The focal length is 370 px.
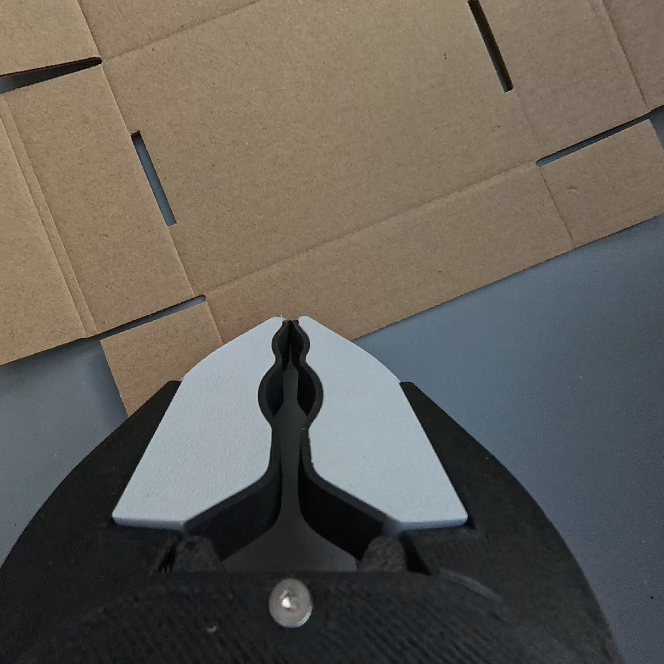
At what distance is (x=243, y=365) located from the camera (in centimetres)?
9.9

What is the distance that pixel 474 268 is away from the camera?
15.9cm

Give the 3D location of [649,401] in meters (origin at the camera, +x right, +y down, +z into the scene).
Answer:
(0.123, 0.028, 0.162)

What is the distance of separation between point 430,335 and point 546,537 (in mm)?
94

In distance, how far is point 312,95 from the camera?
15.7cm

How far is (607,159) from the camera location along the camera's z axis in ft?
0.555

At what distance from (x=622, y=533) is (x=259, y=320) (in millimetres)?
163

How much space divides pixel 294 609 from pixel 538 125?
192 millimetres

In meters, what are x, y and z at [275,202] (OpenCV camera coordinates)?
(-0.025, -0.052, 0.151)

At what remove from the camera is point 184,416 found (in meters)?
0.081

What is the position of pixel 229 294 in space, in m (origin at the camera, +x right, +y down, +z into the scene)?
(-0.043, -0.015, 0.145)

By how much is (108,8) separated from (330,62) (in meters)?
0.095

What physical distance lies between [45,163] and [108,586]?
0.162 meters

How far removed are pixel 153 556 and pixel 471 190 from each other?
0.541 feet

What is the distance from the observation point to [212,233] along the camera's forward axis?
0.480 feet

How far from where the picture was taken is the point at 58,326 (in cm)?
13.4

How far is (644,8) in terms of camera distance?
17.8 cm

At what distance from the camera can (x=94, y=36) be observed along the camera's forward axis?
0.147 m
